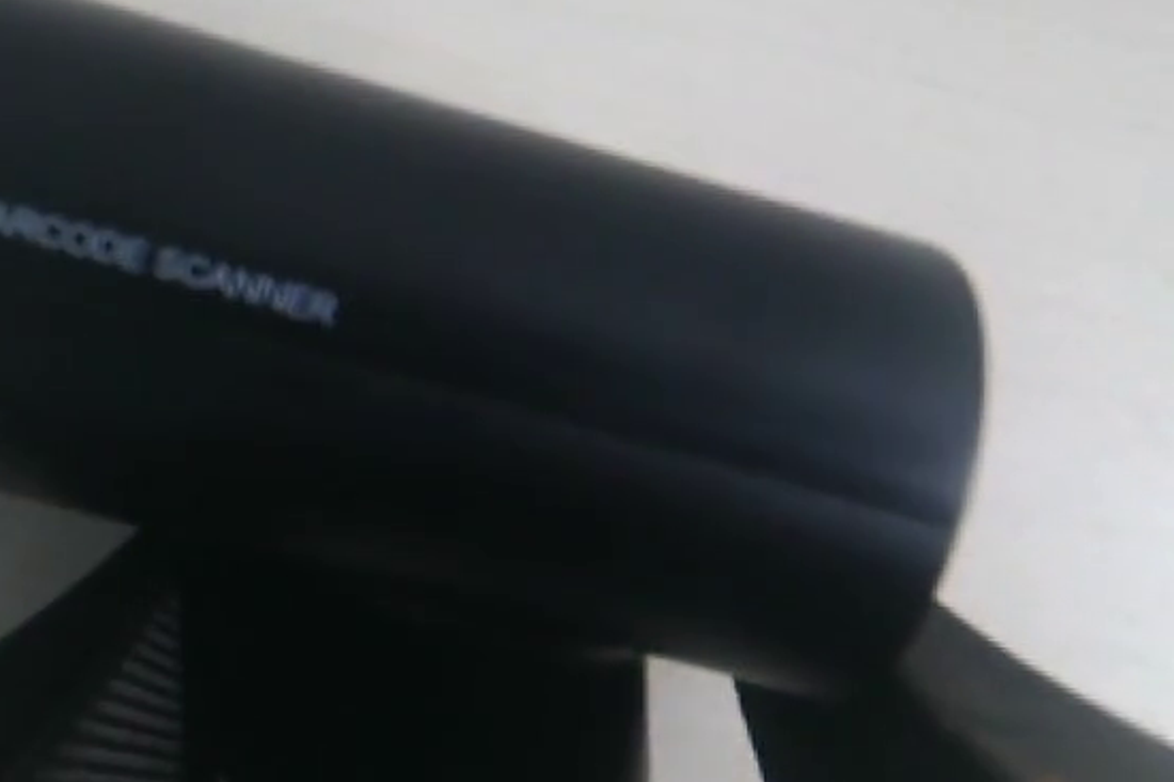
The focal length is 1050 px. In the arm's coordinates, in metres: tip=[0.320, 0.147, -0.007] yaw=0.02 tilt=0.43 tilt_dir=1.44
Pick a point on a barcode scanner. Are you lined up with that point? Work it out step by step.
Barcode scanner: at (389, 392)
Where the gripper would land: (489, 527)
Gap right in the image ≈ -0.013 m
Gap up in the image ≈ 0.022 m
Image right, in the arm's axes = (cos(yaw), sin(yaw)) = (cos(0.02), sin(0.02)) = (1.000, 0.020)
Image up, in the arm's axes = (-sin(yaw), cos(yaw)) = (-0.020, 1.000)
Move = gap right × image right + gap up × image up = -0.013 × (1.000, 0.020) + 0.022 × (-0.020, 1.000) = (-0.013, 0.022) m
New position = tip + move = (0.320, 0.147) + (-0.013, 0.022) = (0.307, 0.169) m
Length of the move = √((-0.013)² + 0.022²) = 0.026 m
Lined up (within 0.02 m)? 0.026 ≥ 0.02, so no
